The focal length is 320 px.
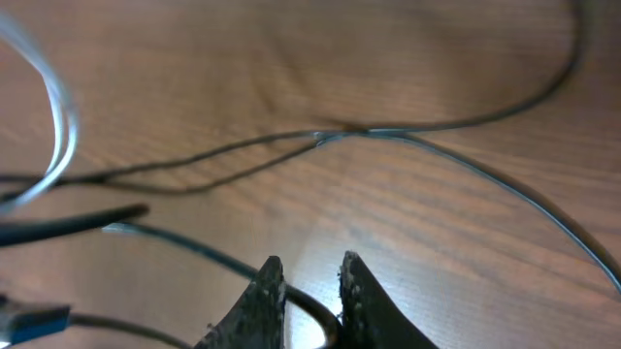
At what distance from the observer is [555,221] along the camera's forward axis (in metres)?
0.204

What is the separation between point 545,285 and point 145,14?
18.29 inches

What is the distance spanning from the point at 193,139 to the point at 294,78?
12.4 centimetres

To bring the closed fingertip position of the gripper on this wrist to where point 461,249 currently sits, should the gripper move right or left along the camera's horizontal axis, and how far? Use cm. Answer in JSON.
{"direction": "right", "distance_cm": 11.0}

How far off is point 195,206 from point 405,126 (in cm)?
21.3

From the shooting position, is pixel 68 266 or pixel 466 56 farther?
pixel 68 266

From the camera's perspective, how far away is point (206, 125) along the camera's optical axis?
320mm

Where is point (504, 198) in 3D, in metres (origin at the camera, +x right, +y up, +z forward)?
(0.136, -0.018, 0.216)

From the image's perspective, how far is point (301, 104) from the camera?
0.921 feet

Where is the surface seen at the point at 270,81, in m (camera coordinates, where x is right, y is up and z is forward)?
(-0.035, 0.085, 0.295)

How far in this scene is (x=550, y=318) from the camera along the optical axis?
20.1cm

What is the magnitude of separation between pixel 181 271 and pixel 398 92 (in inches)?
10.46

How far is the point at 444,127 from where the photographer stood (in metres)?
0.234

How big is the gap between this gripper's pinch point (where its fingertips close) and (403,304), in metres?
0.171

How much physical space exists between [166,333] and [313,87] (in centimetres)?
28.4

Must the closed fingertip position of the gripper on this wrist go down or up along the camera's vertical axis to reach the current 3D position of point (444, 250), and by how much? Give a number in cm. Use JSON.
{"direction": "down", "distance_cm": 2.2}

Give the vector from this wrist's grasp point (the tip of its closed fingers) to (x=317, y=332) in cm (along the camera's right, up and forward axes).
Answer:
(0.9, -9.6, 16.3)

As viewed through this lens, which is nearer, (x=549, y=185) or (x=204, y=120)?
(x=549, y=185)

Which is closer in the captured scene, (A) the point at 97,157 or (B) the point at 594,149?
(B) the point at 594,149

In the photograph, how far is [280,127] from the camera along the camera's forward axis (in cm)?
28.7

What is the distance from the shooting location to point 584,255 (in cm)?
19.7

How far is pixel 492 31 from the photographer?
228 mm

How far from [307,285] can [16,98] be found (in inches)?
20.01

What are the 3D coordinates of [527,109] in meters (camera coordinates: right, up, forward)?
(0.152, 0.044, 0.216)

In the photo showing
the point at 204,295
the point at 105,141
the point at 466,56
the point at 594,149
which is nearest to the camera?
the point at 594,149

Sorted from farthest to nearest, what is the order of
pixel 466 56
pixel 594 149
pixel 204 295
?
pixel 204 295 → pixel 466 56 → pixel 594 149

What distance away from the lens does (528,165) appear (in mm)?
213
